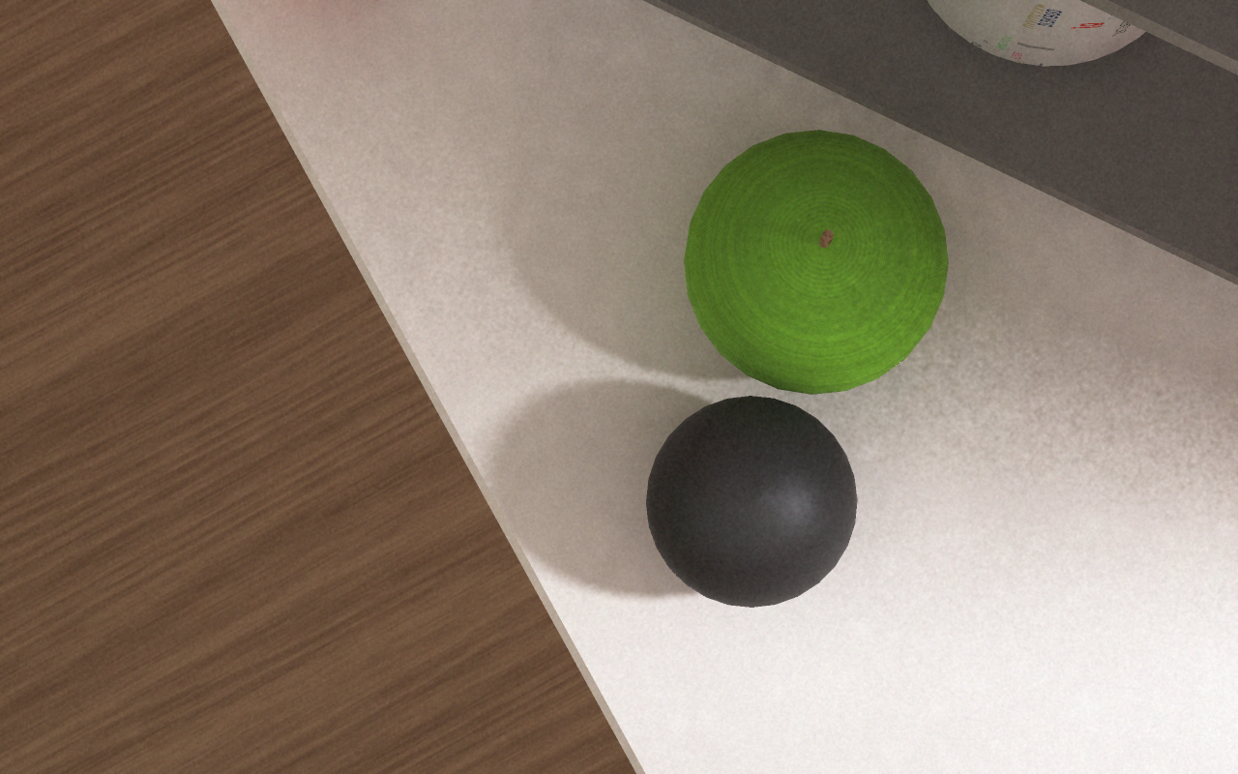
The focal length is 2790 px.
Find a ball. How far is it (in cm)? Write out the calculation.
Location: (751, 501)
Endpoints: (677, 427), (825, 575)
Size in pixels = √((825 − 677)² + (575 − 427)²) = 209 px
Real size ≈ 4.9 cm
Distance = focal length × real size ÷ size in pixels = 2790 × 4.9 ÷ 209 = 65.4 cm
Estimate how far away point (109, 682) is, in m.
1.435
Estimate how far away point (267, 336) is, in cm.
145.5
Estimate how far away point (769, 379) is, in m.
0.655
